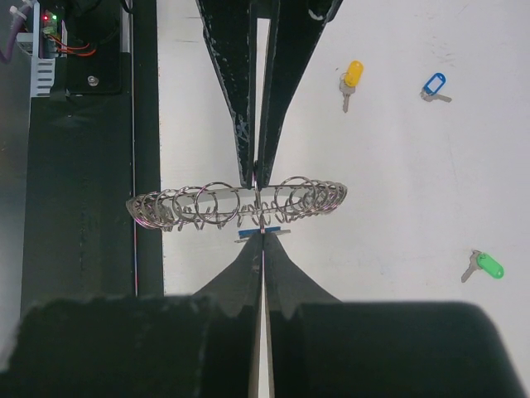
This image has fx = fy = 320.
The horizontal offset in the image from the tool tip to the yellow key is 5.6 inches right.
